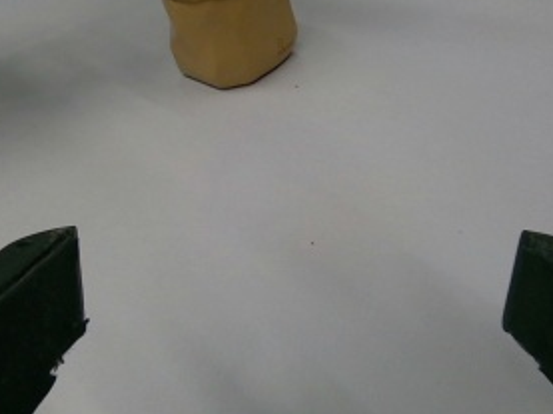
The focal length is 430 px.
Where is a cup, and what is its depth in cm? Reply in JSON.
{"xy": [230, 29], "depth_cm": 25.1}
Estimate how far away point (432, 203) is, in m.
0.192
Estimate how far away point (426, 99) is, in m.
0.244
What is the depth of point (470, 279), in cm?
16.4
